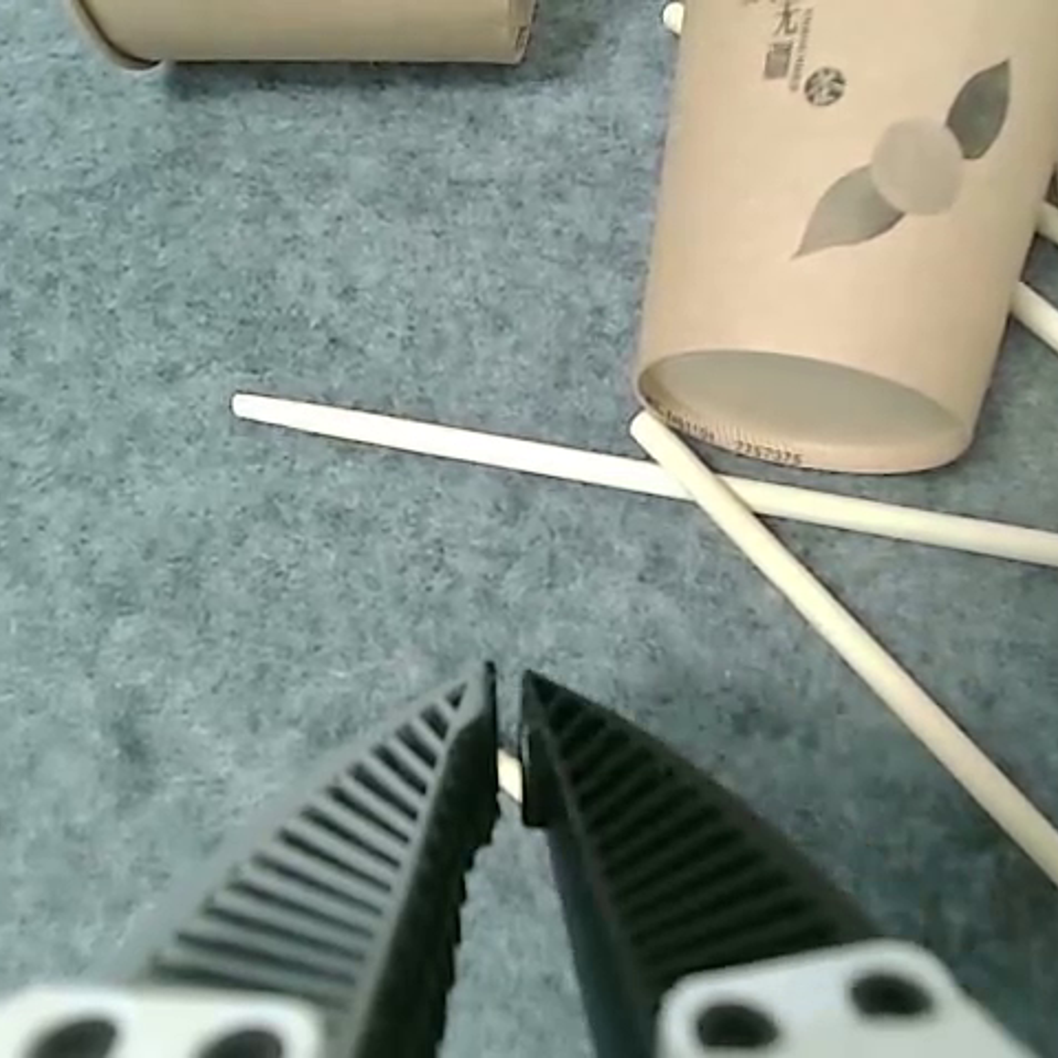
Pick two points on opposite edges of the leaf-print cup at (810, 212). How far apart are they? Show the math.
True span ≈ 5.2 cm
Edges: (661, 191), (1028, 245)
Span in pixels = √((1028 − 661)² + (245 − 191)²) = 371 px
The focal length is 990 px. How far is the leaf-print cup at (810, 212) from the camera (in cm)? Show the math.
Depth = focal length × true span ÷ span in pixels = 990 × 5.2 ÷ 371 = 13.9 cm
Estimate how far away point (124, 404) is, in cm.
18.7
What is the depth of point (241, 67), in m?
0.216
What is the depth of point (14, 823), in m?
0.160
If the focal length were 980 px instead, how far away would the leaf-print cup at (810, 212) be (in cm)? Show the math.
Depth = focal length × true span ÷ span in pixels = 980 × 5.2 ÷ 371 = 13.7 cm
